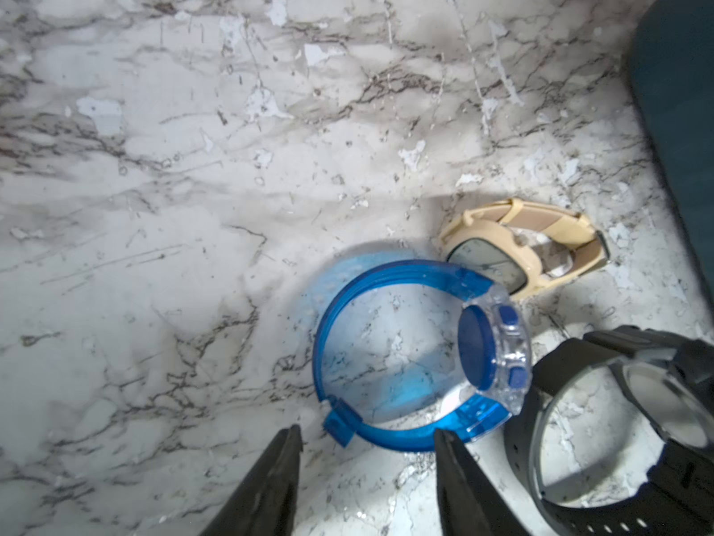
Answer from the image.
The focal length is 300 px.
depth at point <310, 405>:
4.6 in.
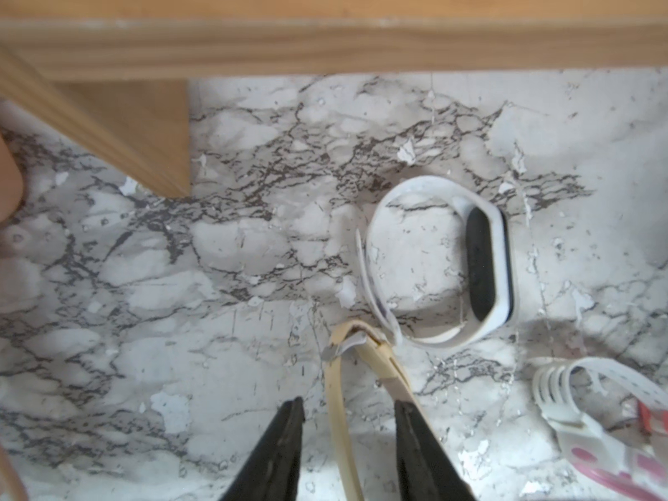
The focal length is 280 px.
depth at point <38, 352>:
4.5 in.
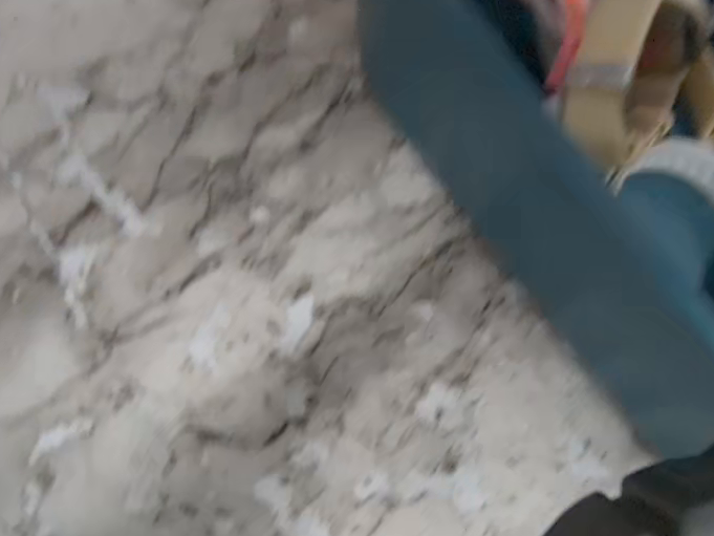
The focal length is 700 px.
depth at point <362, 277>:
7.3 in.
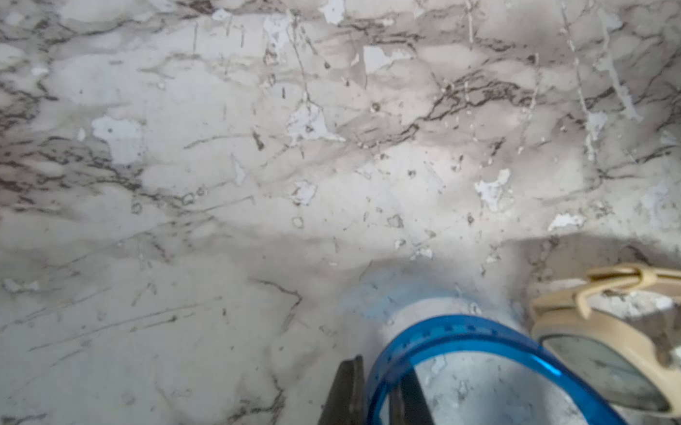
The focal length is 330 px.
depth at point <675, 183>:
4.4 in.
